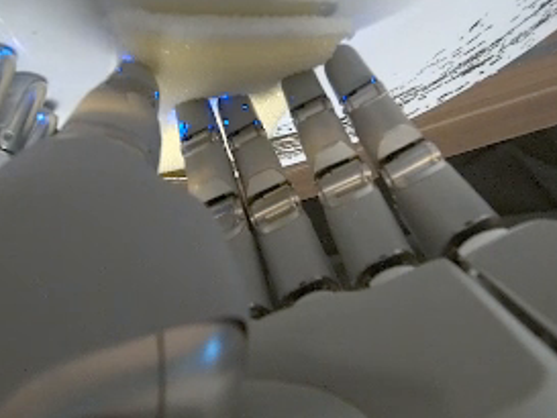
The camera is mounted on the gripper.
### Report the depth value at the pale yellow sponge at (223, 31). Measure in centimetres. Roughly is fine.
13 centimetres

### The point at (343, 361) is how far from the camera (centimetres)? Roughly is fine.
6 centimetres

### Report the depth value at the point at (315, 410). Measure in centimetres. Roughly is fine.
6 centimetres

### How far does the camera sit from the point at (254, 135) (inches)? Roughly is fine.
5 inches

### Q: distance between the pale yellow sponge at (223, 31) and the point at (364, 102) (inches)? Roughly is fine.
2 inches

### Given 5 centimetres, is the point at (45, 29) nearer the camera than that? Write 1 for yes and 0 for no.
0

